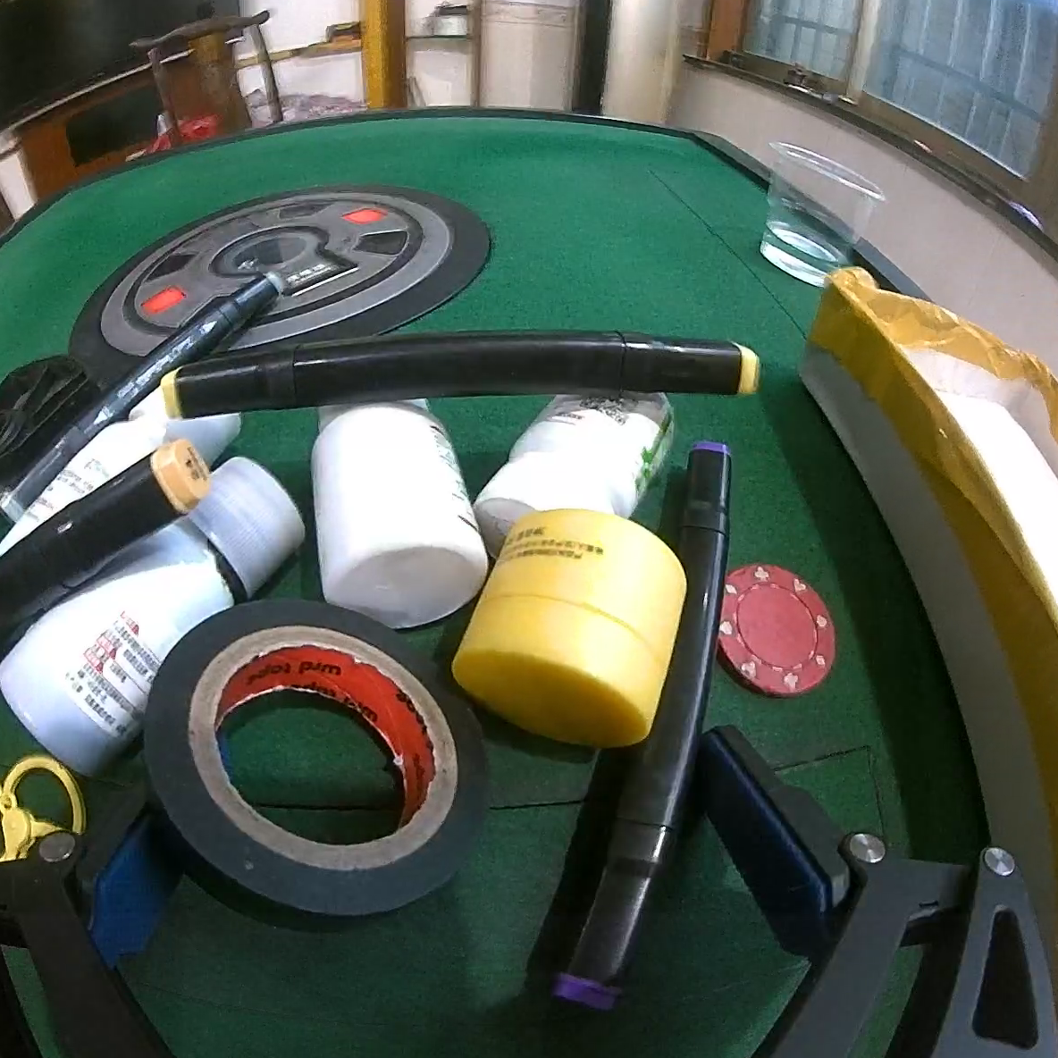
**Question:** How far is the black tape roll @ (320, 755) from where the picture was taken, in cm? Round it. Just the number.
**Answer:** 11

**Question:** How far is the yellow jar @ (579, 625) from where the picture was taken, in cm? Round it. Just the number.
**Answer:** 9

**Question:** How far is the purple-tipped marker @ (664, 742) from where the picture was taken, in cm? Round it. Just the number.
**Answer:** 10

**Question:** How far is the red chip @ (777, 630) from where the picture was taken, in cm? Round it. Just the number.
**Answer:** 13

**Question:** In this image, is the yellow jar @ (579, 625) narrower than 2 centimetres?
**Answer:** no

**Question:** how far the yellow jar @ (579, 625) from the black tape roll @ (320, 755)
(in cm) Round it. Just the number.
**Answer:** 6

